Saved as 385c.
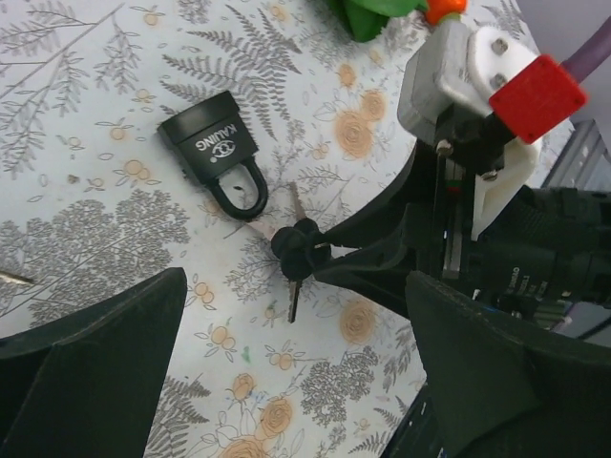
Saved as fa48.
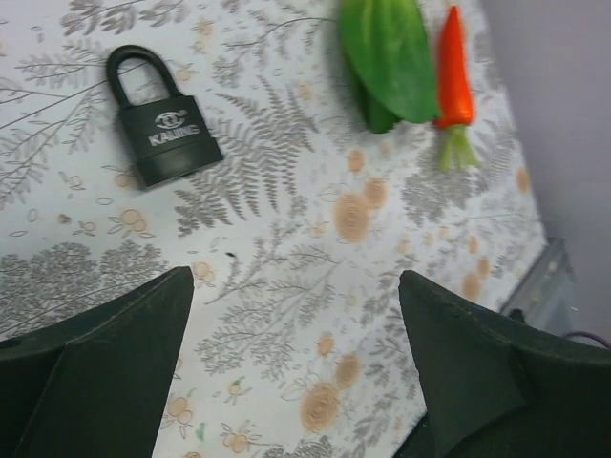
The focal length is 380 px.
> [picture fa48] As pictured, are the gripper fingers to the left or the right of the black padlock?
right
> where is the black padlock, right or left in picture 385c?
left
